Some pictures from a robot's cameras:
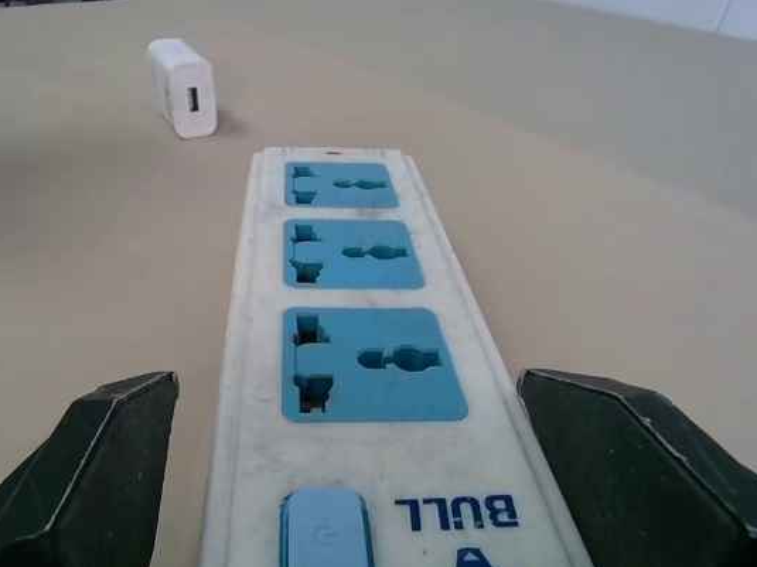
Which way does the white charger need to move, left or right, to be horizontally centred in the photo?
Right
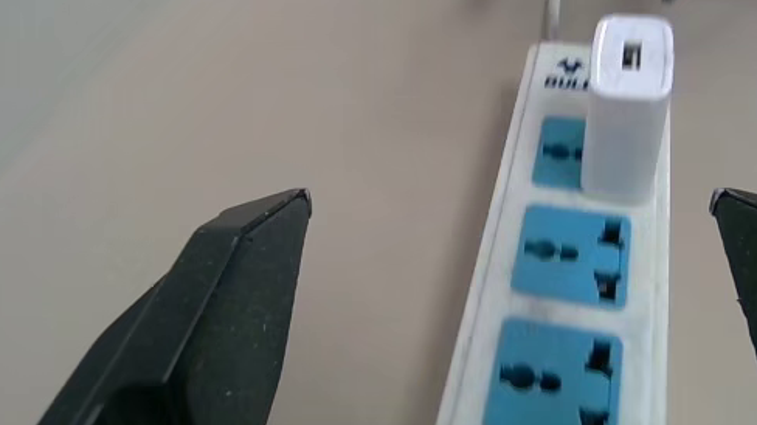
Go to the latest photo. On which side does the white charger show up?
Right
